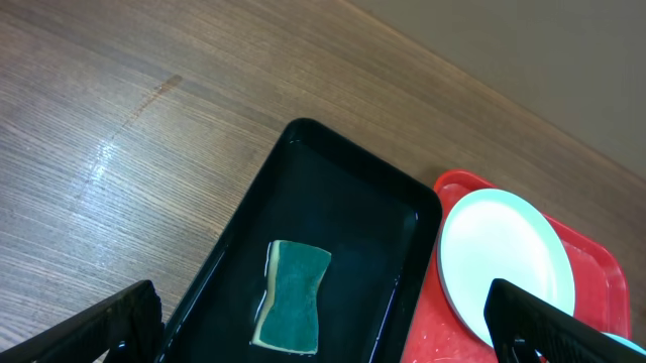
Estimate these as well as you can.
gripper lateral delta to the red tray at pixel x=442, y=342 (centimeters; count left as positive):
-12
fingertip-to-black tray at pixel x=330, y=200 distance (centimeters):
26
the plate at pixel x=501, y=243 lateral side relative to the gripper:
right
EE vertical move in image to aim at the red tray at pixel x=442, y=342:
down
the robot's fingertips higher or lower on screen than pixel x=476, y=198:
lower
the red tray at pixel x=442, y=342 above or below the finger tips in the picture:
below
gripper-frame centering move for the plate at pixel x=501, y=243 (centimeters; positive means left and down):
-22, 17
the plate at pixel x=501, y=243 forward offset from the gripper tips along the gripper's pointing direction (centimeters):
26
